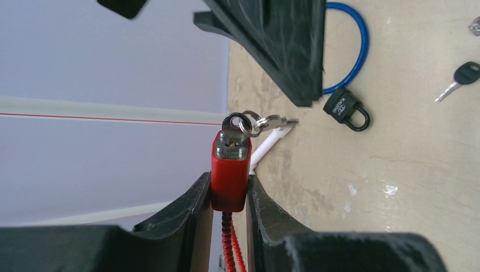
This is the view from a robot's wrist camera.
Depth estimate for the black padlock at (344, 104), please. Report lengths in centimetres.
44.4 cm
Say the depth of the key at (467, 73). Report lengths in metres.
0.321 m
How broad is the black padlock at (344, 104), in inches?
2.0 in
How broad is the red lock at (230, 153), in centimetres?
1.7 cm
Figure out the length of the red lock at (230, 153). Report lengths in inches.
1.4 in
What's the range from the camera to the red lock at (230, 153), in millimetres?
111 mm
